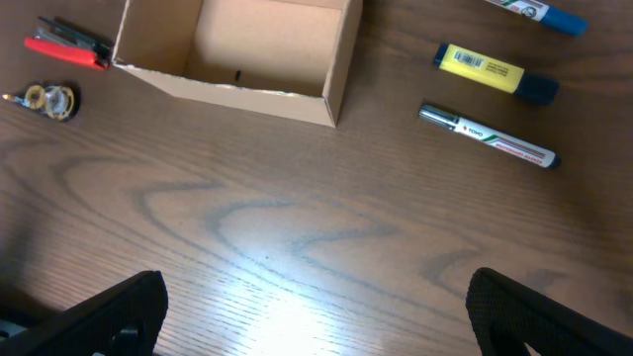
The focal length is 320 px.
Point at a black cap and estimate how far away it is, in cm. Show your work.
Position in the image: (537, 89)
Endpoints: (520, 81), (555, 95)
Size in pixels = sqrt((555 - 520)^2 + (95 - 81)^2) = 38 px
True size ≈ 3.4 cm
Distance = focal length * true size / size in pixels = 320 * 3.4 / 38 = 28.6 cm
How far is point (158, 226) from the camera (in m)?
0.361
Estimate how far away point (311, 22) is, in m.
0.353
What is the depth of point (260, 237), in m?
0.344
